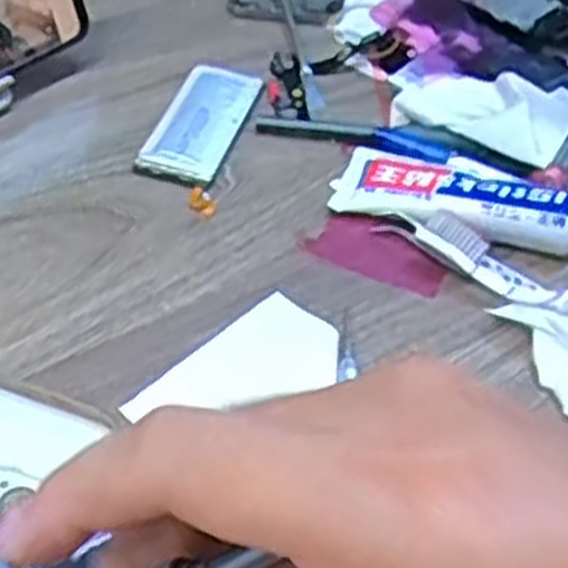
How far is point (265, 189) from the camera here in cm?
49.8

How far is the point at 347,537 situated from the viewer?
0.174 meters

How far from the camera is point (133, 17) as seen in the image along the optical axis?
0.598 m

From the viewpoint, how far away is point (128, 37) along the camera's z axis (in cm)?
58.6

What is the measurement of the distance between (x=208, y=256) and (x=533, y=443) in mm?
297

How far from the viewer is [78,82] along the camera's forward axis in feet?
1.827

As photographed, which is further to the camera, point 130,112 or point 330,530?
point 130,112

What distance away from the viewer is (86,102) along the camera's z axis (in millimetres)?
544

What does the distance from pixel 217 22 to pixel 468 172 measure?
0.629ft

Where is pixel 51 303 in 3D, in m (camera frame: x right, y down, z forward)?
(-0.104, 0.009, 0.443)

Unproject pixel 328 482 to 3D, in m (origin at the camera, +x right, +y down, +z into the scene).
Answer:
(0.008, 0.035, 0.176)

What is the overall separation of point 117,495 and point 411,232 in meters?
0.304

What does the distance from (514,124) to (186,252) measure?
0.593 feet

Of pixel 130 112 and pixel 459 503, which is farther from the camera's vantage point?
pixel 130 112

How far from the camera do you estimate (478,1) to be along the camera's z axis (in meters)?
0.582

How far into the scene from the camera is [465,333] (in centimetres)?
44.3

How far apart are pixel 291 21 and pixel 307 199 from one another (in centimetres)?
14.5

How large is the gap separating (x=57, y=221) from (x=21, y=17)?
119 mm

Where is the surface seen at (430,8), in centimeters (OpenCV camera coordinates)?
(8.7, -16.3, 60.0)

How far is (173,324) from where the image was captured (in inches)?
17.33

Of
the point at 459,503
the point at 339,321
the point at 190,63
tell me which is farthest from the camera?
the point at 190,63

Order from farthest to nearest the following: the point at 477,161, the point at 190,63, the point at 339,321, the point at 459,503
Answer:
1. the point at 190,63
2. the point at 477,161
3. the point at 339,321
4. the point at 459,503
